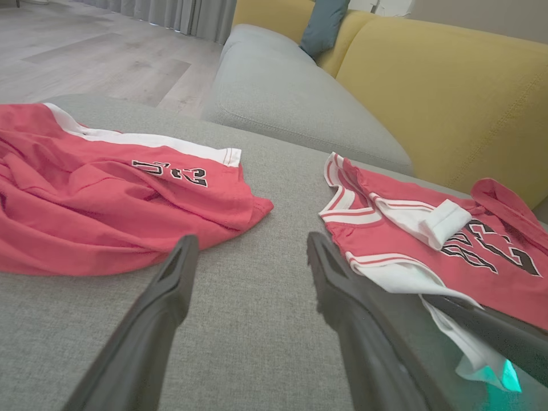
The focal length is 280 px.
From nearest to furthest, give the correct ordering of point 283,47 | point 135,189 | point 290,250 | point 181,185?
1. point 135,189
2. point 181,185
3. point 290,250
4. point 283,47

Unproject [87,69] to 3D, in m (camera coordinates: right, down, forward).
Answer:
(-1.006, -0.741, 1.433)

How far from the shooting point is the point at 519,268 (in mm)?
337

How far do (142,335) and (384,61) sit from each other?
1297 mm

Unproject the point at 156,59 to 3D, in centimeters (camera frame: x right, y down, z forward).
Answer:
(-85.1, -105.7, 197.6)

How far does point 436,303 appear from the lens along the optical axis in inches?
7.99

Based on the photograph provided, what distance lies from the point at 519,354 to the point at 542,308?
19.5cm

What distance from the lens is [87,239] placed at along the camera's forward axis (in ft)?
0.537

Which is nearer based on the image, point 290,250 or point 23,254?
point 23,254

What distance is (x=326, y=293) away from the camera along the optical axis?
0.082 m

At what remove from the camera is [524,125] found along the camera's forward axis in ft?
2.039

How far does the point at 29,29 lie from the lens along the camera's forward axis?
5.496 ft

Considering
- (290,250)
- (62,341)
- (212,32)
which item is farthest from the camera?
(212,32)

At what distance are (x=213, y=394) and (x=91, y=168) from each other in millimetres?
178

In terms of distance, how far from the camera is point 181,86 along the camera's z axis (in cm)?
168.2

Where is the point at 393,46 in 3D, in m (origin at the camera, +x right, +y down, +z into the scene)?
(0.450, -0.601, 1.098)

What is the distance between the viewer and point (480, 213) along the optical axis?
445mm

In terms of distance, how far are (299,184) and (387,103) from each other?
84.8cm

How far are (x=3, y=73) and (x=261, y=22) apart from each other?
6.657 feet

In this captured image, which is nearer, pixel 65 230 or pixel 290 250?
pixel 65 230

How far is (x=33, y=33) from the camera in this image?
5.386 ft

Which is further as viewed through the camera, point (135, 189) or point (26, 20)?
point (26, 20)

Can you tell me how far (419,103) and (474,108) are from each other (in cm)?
20.6
